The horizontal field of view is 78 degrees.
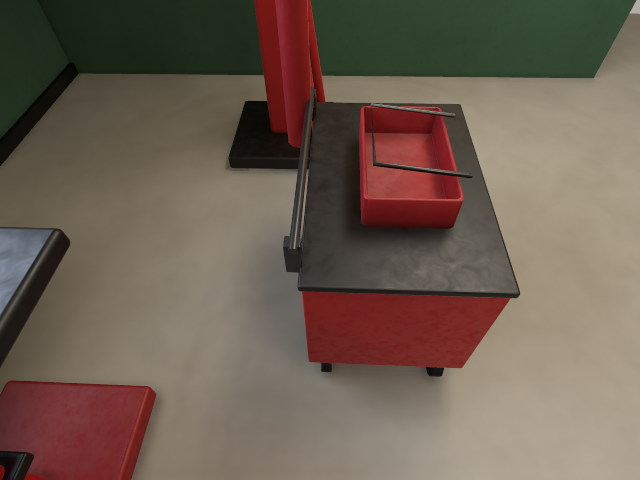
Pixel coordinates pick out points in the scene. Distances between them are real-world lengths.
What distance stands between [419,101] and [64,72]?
301.2 cm

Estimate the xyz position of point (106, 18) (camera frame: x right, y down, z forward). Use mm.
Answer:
(-1720, -1785, 3174)

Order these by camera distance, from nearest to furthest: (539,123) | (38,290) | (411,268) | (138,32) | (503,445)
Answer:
(38,290) < (411,268) < (503,445) < (539,123) < (138,32)

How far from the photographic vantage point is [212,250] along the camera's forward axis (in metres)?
2.26

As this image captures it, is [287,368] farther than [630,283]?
No

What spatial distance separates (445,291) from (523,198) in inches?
66.41

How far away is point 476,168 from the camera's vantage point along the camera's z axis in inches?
57.15

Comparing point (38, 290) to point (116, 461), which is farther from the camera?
point (116, 461)

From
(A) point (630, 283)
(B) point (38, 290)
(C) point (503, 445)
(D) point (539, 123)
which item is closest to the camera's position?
(B) point (38, 290)

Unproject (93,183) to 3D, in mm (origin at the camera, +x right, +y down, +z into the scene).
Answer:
(-1511, -377, 2629)

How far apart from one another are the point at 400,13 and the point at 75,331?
3.07 meters

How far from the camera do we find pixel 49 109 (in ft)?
10.48

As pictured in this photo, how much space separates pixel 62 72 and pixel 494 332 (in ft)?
12.70

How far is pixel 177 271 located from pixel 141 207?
0.60 meters

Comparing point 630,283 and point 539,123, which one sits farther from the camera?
point 539,123

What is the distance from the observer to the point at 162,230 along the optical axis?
7.735 ft

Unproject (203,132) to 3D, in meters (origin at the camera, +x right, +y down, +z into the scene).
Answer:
(-0.877, -0.810, 2.967)

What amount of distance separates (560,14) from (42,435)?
4.10m

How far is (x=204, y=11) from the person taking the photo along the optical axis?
10.165 feet

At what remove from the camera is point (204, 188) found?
2582mm

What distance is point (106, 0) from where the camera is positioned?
120.85 inches

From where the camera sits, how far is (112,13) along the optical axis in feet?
10.31

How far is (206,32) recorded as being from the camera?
3223 millimetres
